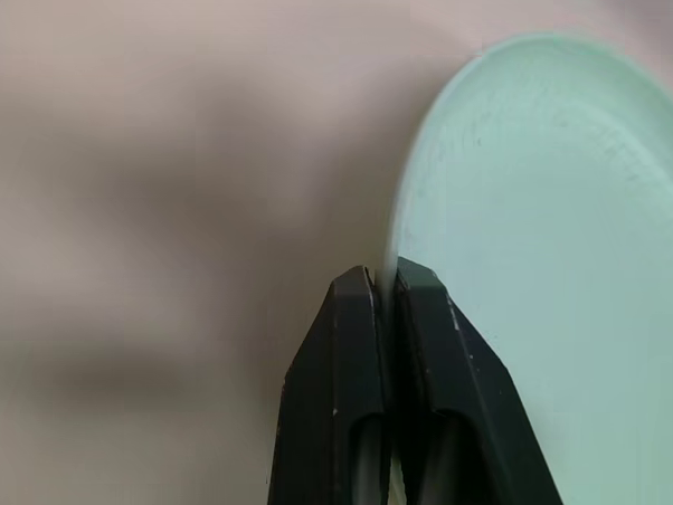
Estimate depth: the spot at pixel [157, 294]. Answer in centimetres. 11.2 cm.
Estimate the distance from the camera to the spot at pixel [252, 230]. Answer in centimetres. 12.7 cm.
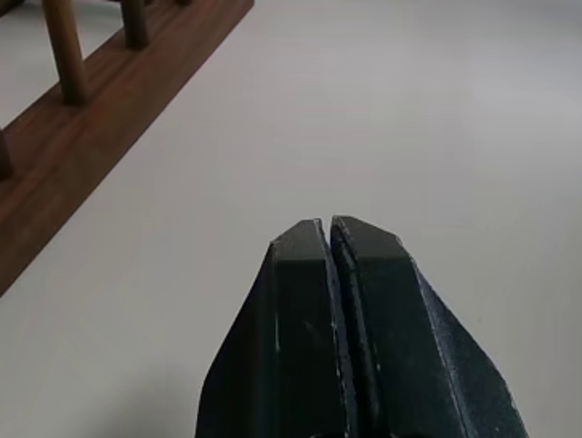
Estimate depth: the spot at pixel [138, 13]. Answer in centimetres. 20.9 cm.
Estimate the distance from the camera to the spot at pixel [156, 324]. Answer in centimetres. 15.7 cm.
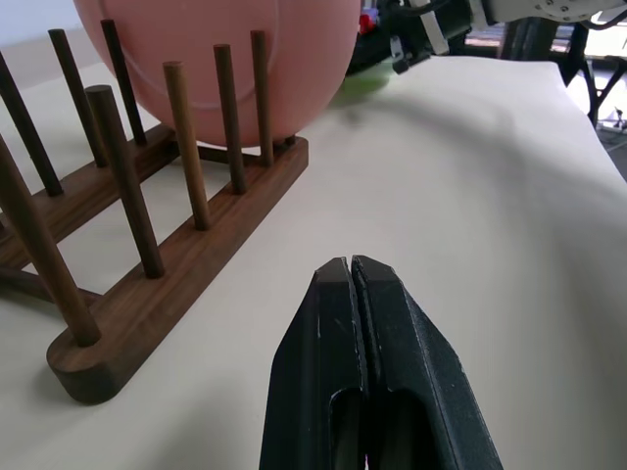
Estimate depth: the spot at pixel [336, 59]. Answer in centimetres. 22.5 cm.
Estimate the distance from the camera to the spot at pixel [171, 356]. Answer in centimetres. 16.0 cm.
